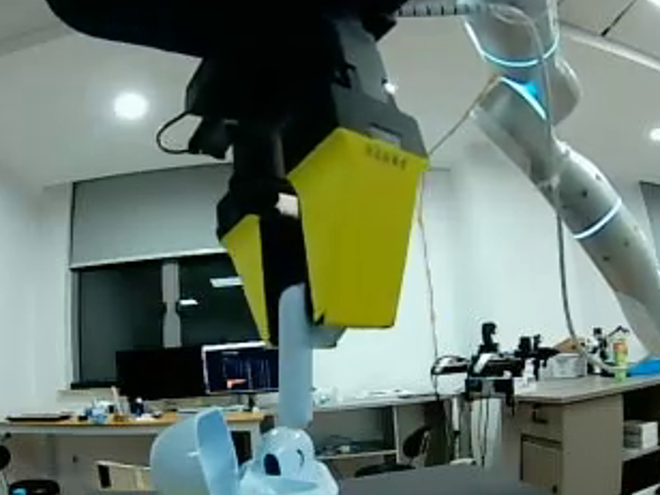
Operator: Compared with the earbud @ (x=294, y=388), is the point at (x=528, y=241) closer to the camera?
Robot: No.
